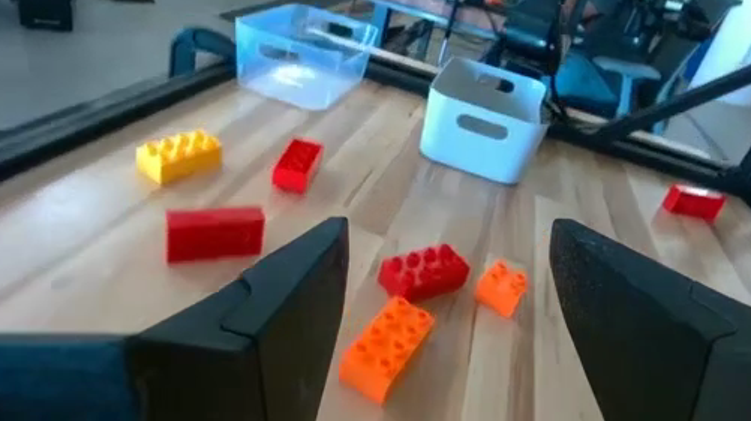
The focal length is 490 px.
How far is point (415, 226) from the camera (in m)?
0.44
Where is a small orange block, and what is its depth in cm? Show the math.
Pixel: (502, 283)
Edge pixels: (490, 307), (510, 269)
Apparent span = sqrt((510 - 490)^2 + (307 - 269)^2) = 43 px
True span ≈ 3.3 cm
Depth = focal length * true span / apparent span = 490 * 3.3 / 43 = 37.6 cm
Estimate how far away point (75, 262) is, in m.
0.31
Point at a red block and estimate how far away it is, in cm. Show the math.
Pixel: (212, 234)
Edge pixels: (167, 236), (263, 233)
Apparent span = sqrt((263 - 167)^2 + (236 - 233)^2) = 96 px
True span ≈ 6.2 cm
Depth = focal length * true span / apparent span = 490 * 6.2 / 96 = 31.6 cm
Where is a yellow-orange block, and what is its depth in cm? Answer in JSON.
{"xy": [182, 155], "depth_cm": 41.2}
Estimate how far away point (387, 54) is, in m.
0.85
